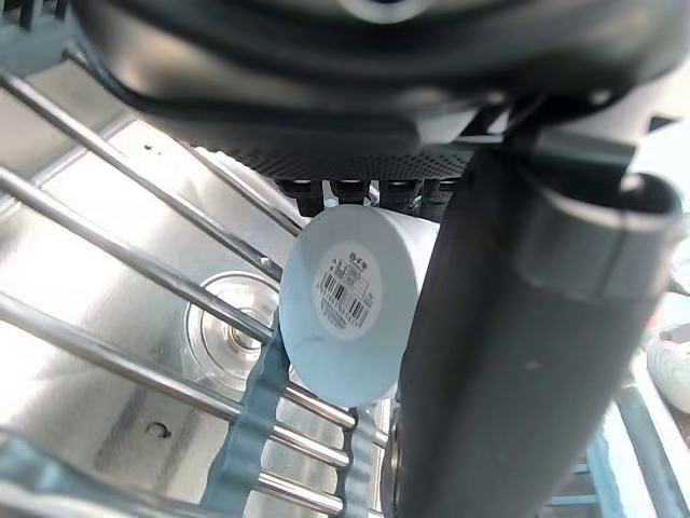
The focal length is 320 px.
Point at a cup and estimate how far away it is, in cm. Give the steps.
Location: (356, 269)
Edge pixels: (321, 397), (372, 208)
Span in pixels = √((372 − 321)² + (397 − 208)²) = 196 px
True span ≈ 5.9 cm
Depth = focal length × true span ÷ span in pixels = 320 × 5.9 ÷ 196 = 9.6 cm
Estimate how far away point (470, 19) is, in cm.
3.7
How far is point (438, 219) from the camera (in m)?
0.11
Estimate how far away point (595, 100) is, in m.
0.04
